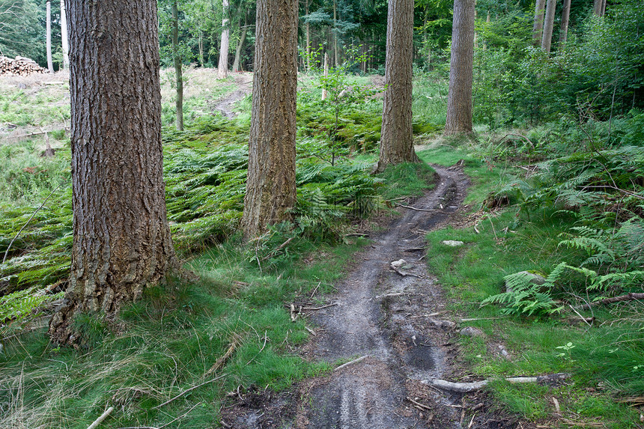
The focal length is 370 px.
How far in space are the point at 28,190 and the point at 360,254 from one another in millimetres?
13730

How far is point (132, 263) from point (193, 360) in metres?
1.22

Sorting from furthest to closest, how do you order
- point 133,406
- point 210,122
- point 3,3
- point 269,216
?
point 3,3
point 210,122
point 269,216
point 133,406

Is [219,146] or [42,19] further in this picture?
[42,19]

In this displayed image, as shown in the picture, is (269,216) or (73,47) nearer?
(73,47)

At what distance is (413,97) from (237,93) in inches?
556

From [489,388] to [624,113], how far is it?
9.35m

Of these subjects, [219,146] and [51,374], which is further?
[219,146]

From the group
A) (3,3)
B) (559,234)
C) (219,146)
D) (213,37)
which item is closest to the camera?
(559,234)

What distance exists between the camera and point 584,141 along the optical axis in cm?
641

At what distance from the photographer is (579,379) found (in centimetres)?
260

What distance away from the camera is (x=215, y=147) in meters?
13.5

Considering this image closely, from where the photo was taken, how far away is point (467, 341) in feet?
11.3

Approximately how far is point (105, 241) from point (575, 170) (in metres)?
6.05

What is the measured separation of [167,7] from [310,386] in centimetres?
1785

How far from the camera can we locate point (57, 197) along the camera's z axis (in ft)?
34.8

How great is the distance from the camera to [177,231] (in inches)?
253

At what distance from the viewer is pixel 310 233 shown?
19.6 ft

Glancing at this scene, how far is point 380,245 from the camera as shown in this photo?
623 cm

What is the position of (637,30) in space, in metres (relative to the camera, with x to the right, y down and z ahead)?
(6.90, -4.03, 8.15)

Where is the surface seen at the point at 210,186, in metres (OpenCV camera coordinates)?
(-2.50, -0.62, 8.38)

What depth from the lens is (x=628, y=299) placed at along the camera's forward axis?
324cm

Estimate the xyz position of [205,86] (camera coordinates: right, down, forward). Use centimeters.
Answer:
(-942, -1036, 3016)
